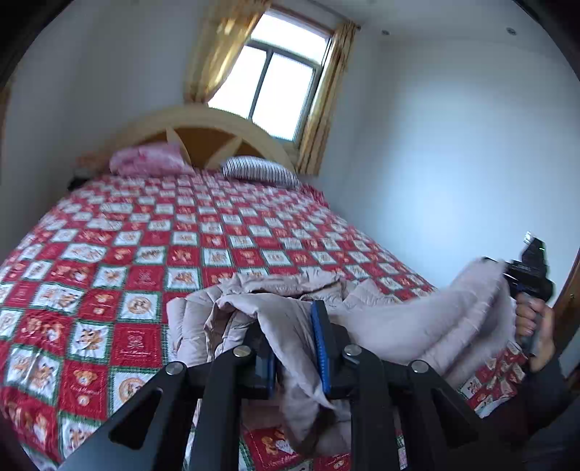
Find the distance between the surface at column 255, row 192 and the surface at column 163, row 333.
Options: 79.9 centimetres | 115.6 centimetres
115.6 centimetres
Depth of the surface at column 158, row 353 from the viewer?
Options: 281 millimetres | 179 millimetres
281 millimetres
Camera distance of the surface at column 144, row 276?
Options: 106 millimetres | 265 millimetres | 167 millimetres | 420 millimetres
420 millimetres
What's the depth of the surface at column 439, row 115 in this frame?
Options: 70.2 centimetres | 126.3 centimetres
126.3 centimetres
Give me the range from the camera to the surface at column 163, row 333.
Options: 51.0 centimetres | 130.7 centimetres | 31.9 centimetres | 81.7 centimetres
31.9 centimetres
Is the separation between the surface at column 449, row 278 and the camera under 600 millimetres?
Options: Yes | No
No
